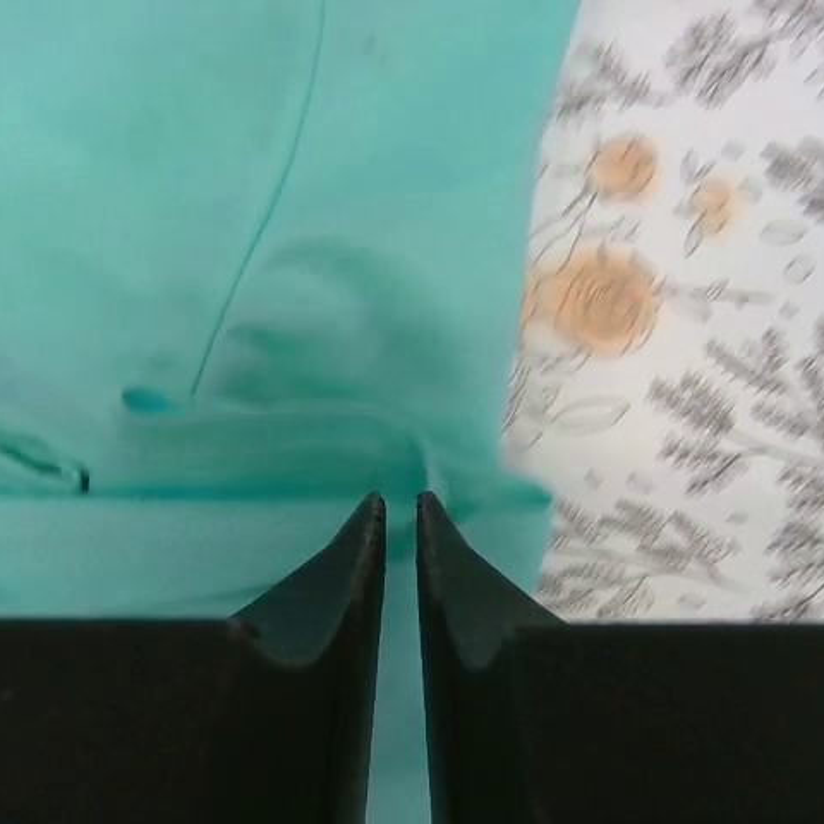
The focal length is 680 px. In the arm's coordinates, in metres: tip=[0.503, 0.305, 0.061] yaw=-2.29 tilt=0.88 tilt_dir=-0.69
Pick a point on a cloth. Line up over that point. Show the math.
Cloth: pixel (212, 236)
Going straight down, the gripper lands at: (406, 489)
Gap right in the picture: about -0.058 m
Gap up in the picture: about 0.073 m
Picture right, in the arm's axes = (cos(yaw), sin(yaw)) = (cos(-2.29), sin(-2.29)) = (-0.659, -0.752)
Picture up, in the arm's axes = (-sin(yaw), cos(yaw)) = (0.752, -0.659)
Move = gap right * picture right + gap up * picture up = -0.058 * (-0.659, -0.752) + 0.073 * (0.752, -0.659) = (0.093, -0.004) m
New position = tip + move = (0.503, 0.305) + (0.093, -0.004) = (0.596, 0.301) m
Distance to move = sqrt(0.093^2 + (-0.004)^2) = 0.093 m
Lined up to begin with (within 0.02 m)? 0.093 >= 0.02, so no
